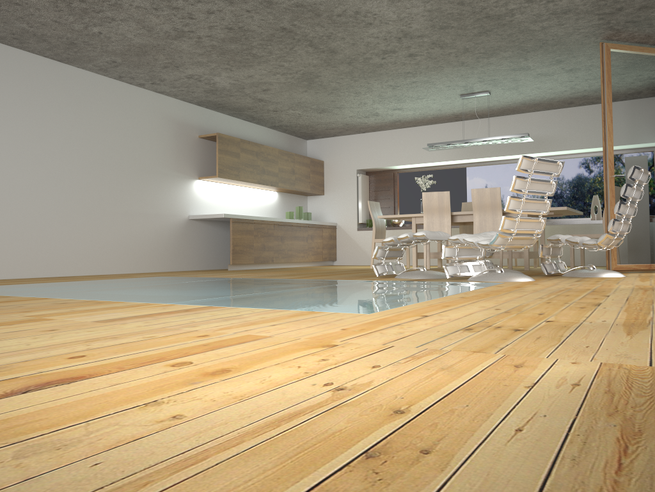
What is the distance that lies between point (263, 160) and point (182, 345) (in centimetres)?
785

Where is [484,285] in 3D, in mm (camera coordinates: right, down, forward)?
(1121, 402, 4047)

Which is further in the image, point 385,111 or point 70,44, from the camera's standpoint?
point 385,111

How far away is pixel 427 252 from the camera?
781cm

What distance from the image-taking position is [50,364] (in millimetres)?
1274

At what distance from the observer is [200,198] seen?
333 inches

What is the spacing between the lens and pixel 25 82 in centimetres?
613

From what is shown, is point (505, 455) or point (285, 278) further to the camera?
point (285, 278)

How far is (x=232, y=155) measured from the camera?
8.55 m

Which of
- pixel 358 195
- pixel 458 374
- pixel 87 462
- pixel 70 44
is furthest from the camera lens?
pixel 358 195

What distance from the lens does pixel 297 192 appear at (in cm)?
1039

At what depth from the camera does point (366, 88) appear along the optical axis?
764 centimetres

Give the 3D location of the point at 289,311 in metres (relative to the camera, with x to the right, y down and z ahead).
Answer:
(-0.16, 0.35, 2.37)

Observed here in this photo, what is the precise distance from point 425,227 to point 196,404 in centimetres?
669

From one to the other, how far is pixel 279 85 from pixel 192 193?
6.87ft

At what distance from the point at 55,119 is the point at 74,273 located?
1.76 metres

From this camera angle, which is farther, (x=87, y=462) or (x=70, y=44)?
(x=70, y=44)

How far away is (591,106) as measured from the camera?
863 centimetres

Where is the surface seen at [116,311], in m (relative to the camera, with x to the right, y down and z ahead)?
(-0.91, 0.36, 2.44)

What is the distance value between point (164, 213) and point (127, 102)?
5.05 feet

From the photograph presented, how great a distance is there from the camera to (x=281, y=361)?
1.29m

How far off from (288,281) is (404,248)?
141cm

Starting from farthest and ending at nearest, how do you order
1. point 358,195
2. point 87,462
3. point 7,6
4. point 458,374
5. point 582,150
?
1. point 358,195
2. point 582,150
3. point 7,6
4. point 458,374
5. point 87,462
